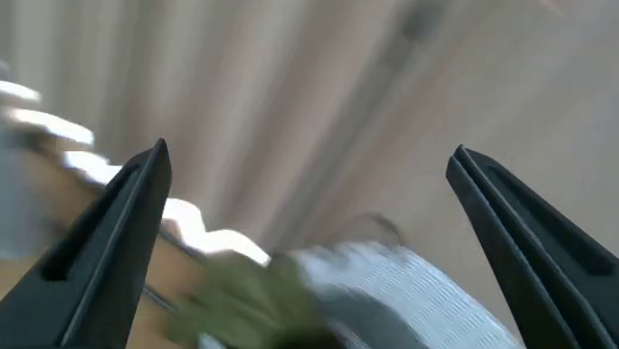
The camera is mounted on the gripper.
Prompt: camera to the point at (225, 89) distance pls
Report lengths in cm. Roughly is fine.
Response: 87 cm

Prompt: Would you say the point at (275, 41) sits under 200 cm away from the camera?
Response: Yes

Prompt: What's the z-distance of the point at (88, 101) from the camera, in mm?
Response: 1046 mm

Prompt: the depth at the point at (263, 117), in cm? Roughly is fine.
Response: 84 cm

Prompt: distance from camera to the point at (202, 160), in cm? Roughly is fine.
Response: 101 cm

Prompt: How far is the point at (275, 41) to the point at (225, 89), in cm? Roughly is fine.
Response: 19 cm

